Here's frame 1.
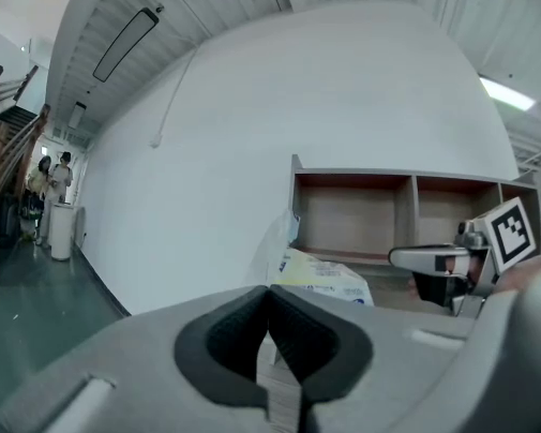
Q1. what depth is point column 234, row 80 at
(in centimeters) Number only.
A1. 75.3

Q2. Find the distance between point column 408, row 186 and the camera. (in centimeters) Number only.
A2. 32.7

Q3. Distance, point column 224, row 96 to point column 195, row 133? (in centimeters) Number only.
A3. 26.4

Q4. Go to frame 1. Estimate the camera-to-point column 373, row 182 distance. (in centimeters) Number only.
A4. 40.6

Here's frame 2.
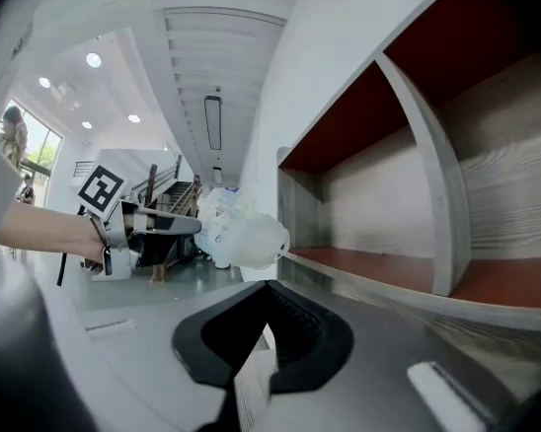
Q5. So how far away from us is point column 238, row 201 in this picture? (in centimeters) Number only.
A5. 25.5

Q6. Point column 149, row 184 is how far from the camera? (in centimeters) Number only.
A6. 352.0

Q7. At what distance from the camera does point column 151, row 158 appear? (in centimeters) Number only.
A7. 357.9

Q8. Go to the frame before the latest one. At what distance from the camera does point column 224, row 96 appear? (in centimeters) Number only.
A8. 75.9

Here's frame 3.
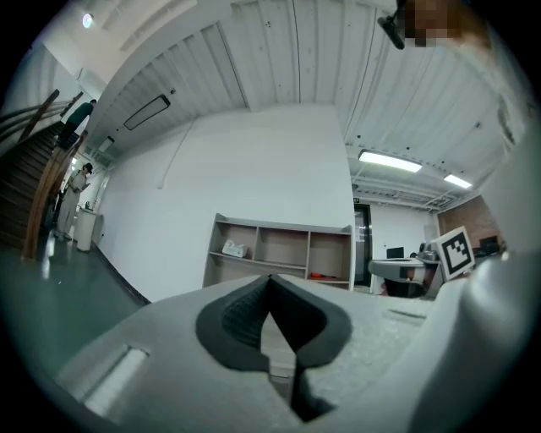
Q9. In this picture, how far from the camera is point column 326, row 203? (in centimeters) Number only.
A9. 90.0

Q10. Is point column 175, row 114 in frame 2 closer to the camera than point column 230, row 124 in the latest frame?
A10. Nope

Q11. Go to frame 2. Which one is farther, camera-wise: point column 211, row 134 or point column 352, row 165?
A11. point column 211, row 134

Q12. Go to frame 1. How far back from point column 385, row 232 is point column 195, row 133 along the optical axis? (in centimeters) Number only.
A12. 35.9

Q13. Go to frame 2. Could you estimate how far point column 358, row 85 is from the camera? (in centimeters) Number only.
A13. 12.1

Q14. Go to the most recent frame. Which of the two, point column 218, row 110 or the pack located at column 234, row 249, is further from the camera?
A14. point column 218, row 110

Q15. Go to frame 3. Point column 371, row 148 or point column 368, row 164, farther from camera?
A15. point column 368, row 164

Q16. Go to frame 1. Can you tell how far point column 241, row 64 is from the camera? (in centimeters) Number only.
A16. 76.2

